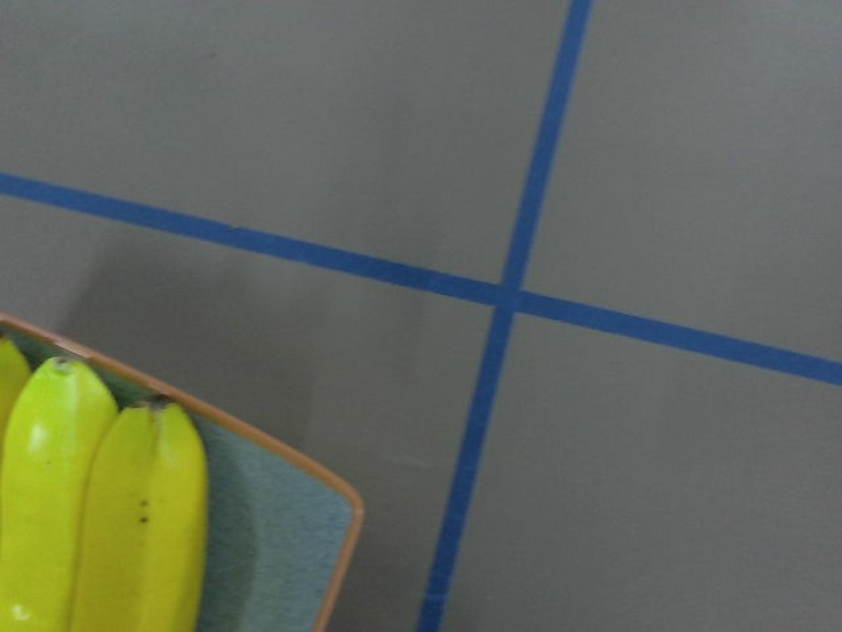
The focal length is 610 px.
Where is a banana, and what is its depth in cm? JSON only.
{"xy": [145, 523], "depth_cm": 21.1}
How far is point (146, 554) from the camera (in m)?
0.21
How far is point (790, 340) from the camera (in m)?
0.27
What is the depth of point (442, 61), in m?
0.29
